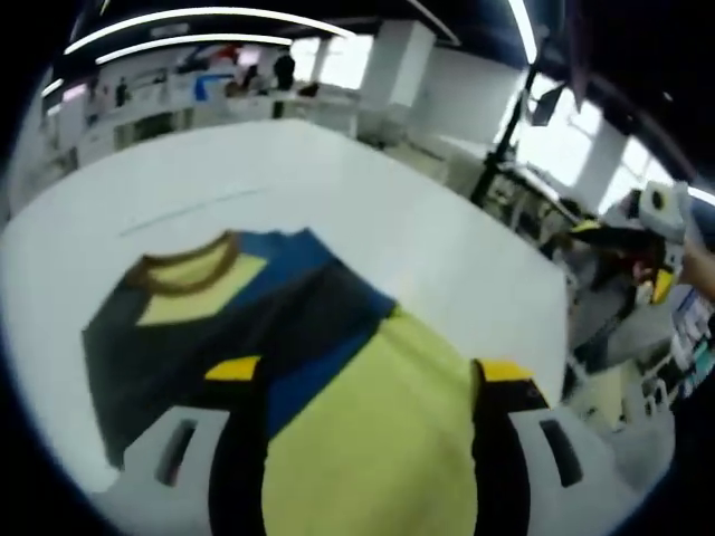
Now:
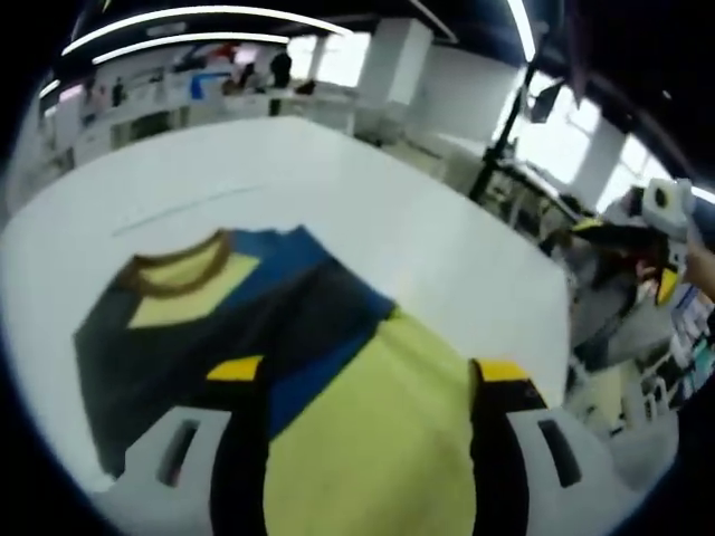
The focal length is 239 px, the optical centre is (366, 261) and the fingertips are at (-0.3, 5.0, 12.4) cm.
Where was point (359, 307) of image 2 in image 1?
[361, 307]
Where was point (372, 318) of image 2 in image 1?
[374, 317]
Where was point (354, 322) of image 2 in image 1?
[356, 320]
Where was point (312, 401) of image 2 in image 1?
[312, 400]
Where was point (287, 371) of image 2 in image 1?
[286, 370]
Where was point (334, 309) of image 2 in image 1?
[338, 308]
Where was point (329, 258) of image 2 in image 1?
[333, 259]
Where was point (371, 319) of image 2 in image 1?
[373, 318]
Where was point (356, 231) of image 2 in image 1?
[360, 233]
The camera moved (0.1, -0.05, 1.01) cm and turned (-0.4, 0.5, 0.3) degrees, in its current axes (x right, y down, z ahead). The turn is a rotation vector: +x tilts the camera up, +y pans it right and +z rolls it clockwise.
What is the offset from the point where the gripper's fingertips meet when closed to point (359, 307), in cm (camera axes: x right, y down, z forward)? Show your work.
In image 1: (361, 307)
Lens distortion: small
Corrected for the turn = (361, 307) rotated by (0.4, -0.5, -0.3) degrees = (359, 305)
Parallax in y = 305 − 307 = -2 px, too small to triangulate
Estimated depth ≈ 22.3 cm
Right of the camera = (x − centre x) × depth ÷ focal length = (359 − 366) × 22.3 ÷ 239 = -0.7 cm
Down from the camera = (y − centre y) × depth ÷ focal length = (307 − 261) × 22.3 ÷ 239 = 4.3 cm
From the fingertips = (right, down, depth) − fingertips = (-0.7, 4.3, 22.3) − (-0.3, 5.0, 12.4) = (-0.4, -0.7, 9.9) cm
Between the fingers? no
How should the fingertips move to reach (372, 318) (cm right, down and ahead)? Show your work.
In image 1: (374, 317)
Lens distortion: small
Corrected for the turn = (374, 317) rotated by (0.4, -0.5, -0.3) degrees = (372, 315)
Parallax in y = 315 − 318 = -3 px, too small to triangulate
Estimated depth ≈ 21.7 cm
Right of the camera = (x − centre x) × depth ÷ focal length = (372 − 366) × 21.7 ÷ 239 = 0.5 cm
Down from the camera = (y − centre y) × depth ÷ focal length = (318 − 261) × 21.7 ÷ 239 = 5.2 cm
From the fingertips = (right, down, depth) − fingertips = (0.5, 5.2, 21.7) − (-0.3, 5.0, 12.4) = (0.8, 0.2, 9.3) cm
Between the fingers? no
